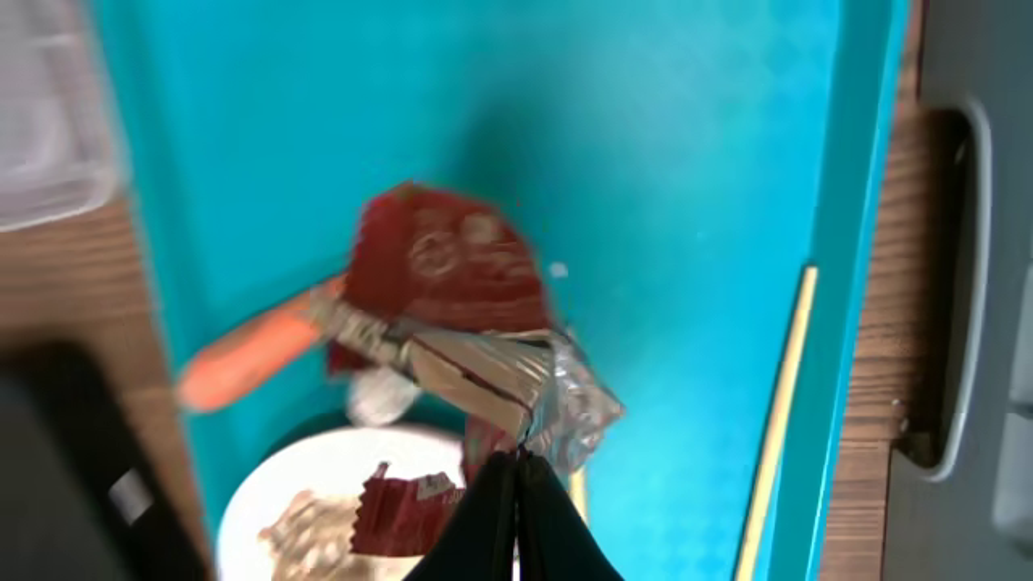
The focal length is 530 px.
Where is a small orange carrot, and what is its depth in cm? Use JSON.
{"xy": [250, 359], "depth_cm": 22.6}
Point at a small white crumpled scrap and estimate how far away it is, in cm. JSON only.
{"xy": [376, 392], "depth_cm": 22.3}
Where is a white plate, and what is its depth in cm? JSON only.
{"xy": [265, 501], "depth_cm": 26.4}
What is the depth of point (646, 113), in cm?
20.8
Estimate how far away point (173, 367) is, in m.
0.244
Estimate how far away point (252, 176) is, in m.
0.228
